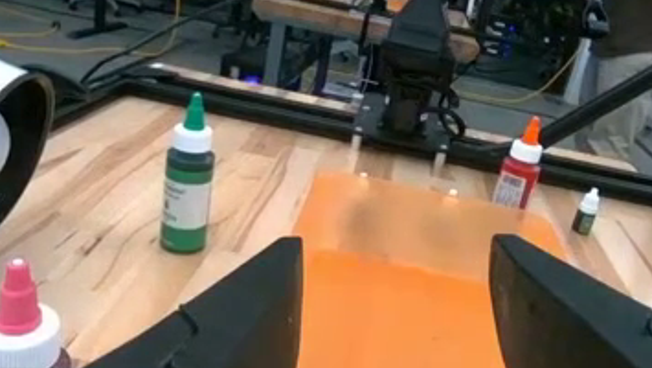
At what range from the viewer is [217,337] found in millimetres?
69

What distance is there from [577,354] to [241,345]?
0.040m

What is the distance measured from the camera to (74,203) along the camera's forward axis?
1.630 ft

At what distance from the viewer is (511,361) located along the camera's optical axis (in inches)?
3.71

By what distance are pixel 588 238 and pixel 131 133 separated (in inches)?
19.91

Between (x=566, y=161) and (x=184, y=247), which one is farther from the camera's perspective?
(x=566, y=161)

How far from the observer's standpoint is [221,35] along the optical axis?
400.5cm

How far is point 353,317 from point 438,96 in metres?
0.401

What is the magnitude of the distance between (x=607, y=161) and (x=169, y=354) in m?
0.855

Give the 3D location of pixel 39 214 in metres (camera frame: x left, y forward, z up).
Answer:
(0.223, 0.471, -0.023)

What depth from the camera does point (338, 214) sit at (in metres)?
0.521

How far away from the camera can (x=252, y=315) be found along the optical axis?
0.246 ft

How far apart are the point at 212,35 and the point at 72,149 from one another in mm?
3510

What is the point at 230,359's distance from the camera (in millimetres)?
65

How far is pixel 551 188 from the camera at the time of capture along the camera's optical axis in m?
0.732

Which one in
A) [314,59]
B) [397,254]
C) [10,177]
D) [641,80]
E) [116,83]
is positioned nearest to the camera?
[10,177]

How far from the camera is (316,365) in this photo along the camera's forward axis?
368mm

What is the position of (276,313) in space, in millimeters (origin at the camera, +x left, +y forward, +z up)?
(7, 83, -18)

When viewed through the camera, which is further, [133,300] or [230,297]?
[133,300]

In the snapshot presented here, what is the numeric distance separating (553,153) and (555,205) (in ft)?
0.457

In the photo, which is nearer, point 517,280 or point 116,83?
point 517,280

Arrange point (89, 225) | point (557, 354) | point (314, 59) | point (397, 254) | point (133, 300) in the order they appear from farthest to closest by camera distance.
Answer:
point (314, 59)
point (397, 254)
point (89, 225)
point (133, 300)
point (557, 354)

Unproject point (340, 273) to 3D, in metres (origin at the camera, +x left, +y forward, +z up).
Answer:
(-0.012, 0.470, -0.069)
